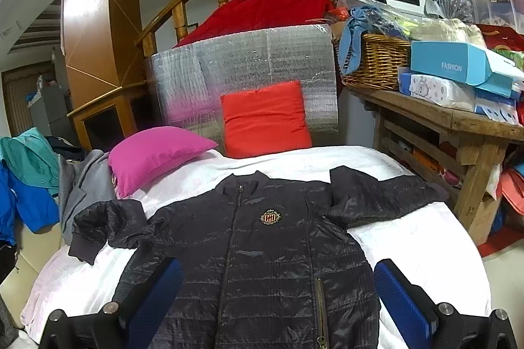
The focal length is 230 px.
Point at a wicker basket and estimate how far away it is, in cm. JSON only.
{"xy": [383, 53], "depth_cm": 65.7}
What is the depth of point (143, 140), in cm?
75.9
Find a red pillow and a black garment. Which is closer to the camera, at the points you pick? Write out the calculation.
Red pillow: at (264, 121), depth ≈ 104.5 cm
Black garment: at (277, 303), depth ≈ 35.0 cm
Compare the depths: 35.0 < 104.5
Closer to the camera: black garment
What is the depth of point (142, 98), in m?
1.050
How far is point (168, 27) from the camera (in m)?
0.995
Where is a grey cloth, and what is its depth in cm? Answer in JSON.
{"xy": [85, 181], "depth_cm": 72.1}
